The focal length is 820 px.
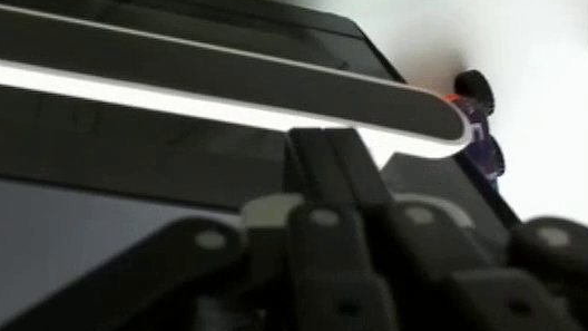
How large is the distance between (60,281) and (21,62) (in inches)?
2.91

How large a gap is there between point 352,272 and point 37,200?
13.2 centimetres

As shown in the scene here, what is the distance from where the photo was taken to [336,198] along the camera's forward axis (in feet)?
0.458

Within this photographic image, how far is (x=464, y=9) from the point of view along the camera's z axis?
1.536 ft

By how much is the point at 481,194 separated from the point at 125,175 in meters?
0.127

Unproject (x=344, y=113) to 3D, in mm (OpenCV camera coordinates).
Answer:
(13, -14, 225)

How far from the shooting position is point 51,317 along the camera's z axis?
10.2 centimetres

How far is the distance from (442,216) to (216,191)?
12.0 centimetres

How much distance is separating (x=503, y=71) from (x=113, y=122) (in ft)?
0.990

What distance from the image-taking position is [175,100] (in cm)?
20.4

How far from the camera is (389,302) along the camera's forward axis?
0.338 ft

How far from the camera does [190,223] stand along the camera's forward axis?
12.2 centimetres

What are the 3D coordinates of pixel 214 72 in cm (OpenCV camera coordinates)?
(-2.1, -2.4, 21.4)

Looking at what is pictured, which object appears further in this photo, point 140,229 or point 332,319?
point 140,229

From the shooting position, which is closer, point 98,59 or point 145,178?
point 98,59

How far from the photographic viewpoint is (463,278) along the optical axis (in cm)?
11.0

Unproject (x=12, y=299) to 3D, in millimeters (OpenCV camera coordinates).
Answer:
(-82, 39, 233)

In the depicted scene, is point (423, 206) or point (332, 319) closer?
point (332, 319)

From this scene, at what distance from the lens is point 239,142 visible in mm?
275

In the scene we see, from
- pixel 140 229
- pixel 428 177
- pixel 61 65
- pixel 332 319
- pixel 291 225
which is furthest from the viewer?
pixel 428 177

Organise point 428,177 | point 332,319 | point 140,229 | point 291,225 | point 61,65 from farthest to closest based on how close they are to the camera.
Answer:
point 428,177 > point 140,229 > point 61,65 > point 291,225 > point 332,319

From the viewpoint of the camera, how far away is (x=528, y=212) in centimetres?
54.7

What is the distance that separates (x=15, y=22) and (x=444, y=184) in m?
0.157
